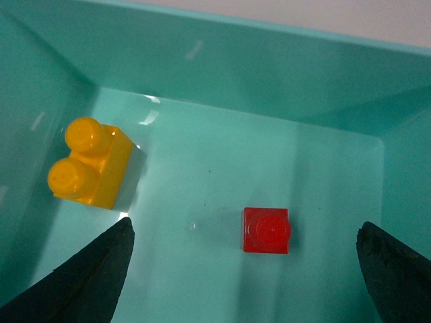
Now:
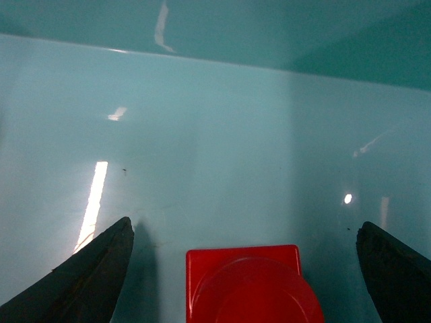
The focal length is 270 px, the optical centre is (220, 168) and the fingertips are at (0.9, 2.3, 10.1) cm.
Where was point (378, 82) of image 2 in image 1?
[347, 130]
